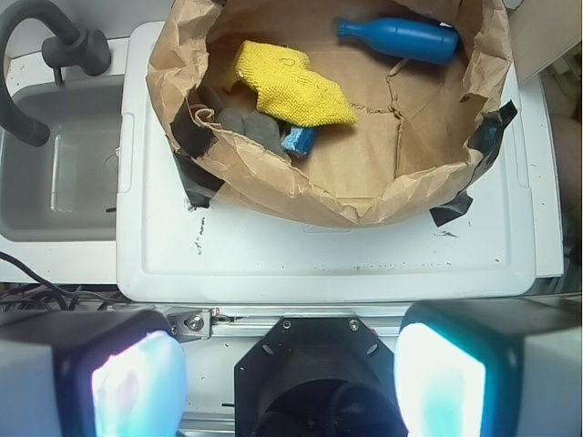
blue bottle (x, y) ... (405, 38)
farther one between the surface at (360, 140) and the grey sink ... The grey sink.
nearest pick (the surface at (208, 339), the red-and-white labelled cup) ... Red-and-white labelled cup not found.
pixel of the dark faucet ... (55, 46)
